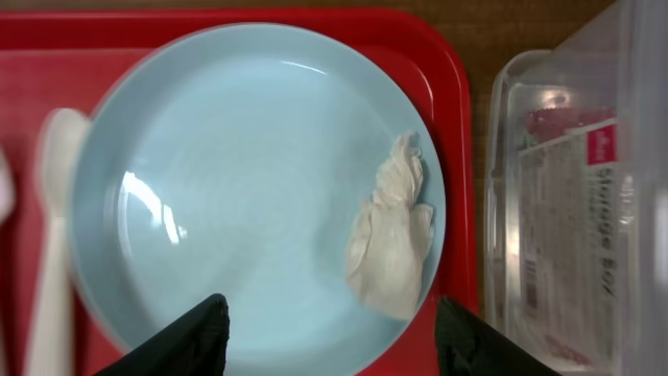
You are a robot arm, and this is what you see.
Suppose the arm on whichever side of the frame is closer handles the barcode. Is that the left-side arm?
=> no
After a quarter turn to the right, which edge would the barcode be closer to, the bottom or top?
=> bottom
